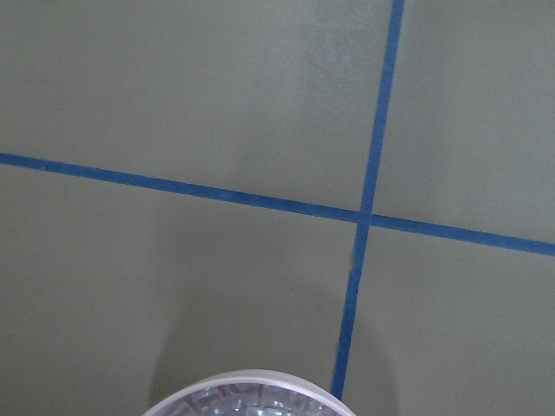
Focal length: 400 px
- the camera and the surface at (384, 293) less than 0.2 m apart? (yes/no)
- no
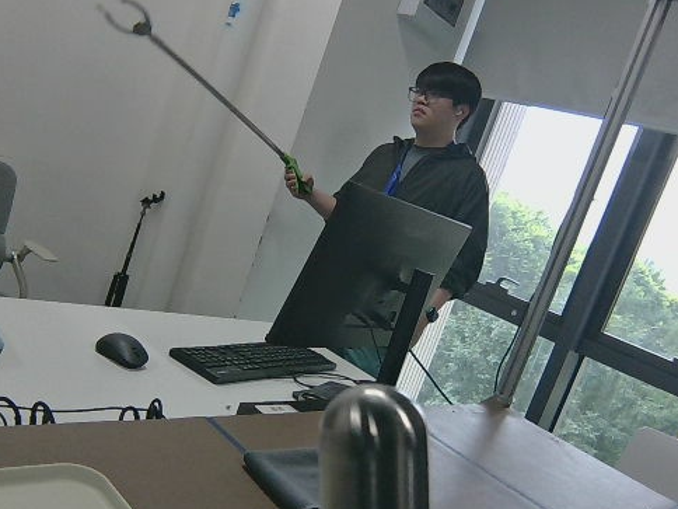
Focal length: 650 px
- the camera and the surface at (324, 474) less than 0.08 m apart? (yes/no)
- no
